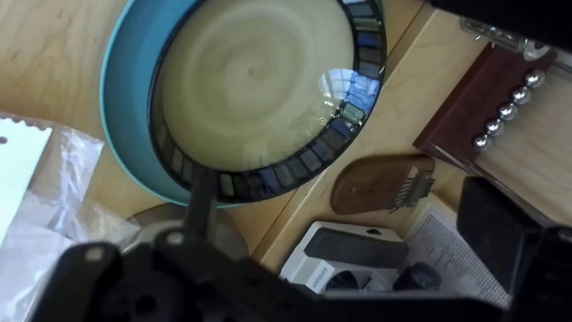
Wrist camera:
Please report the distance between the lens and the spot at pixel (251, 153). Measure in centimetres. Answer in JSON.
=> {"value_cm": 40.6}
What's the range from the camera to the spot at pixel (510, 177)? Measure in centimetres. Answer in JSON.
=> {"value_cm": 56.3}
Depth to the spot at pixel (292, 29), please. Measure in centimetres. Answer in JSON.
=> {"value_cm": 36.7}
